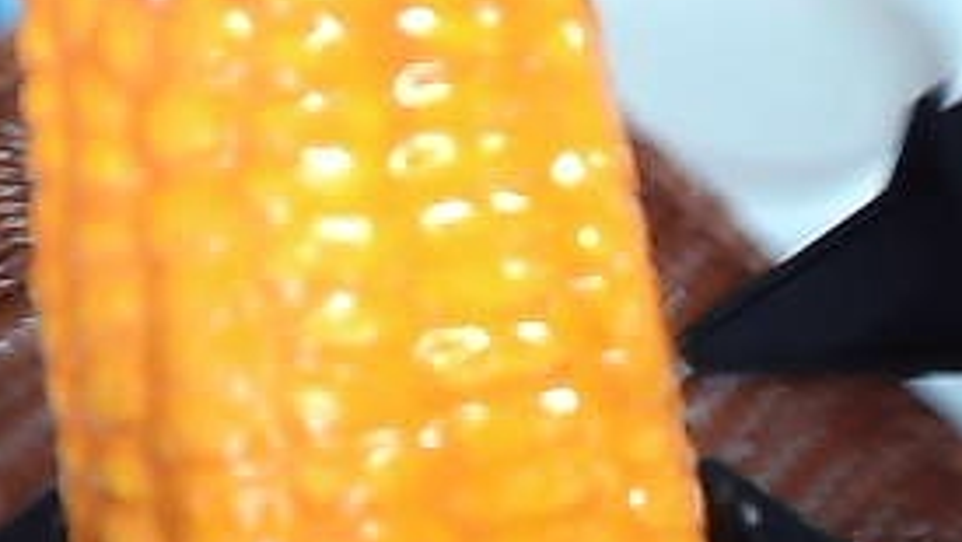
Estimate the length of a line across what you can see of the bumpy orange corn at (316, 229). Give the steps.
True span: about 4.2 cm
Opposite edges: (37, 256), (640, 199)
Span in pixels = sqrt((640 - 37)^2 + (256 - 199)^2) = 606 px
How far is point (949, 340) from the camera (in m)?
0.332
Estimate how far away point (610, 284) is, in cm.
10.2
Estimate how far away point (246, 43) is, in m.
0.099
